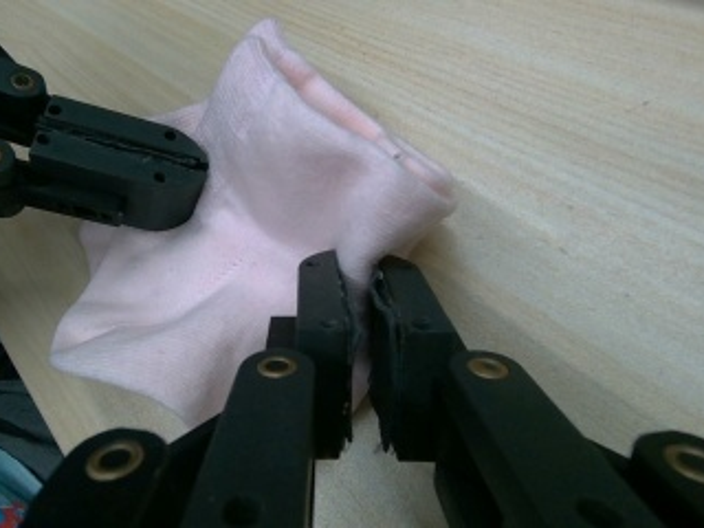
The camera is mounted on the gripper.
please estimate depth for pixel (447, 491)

6.9 centimeters.

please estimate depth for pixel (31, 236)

16.6 centimeters.

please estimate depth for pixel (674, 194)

10.6 centimeters.

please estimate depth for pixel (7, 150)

9.9 centimeters.

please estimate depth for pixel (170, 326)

9.3 centimeters.

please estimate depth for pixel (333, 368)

7.2 centimeters.

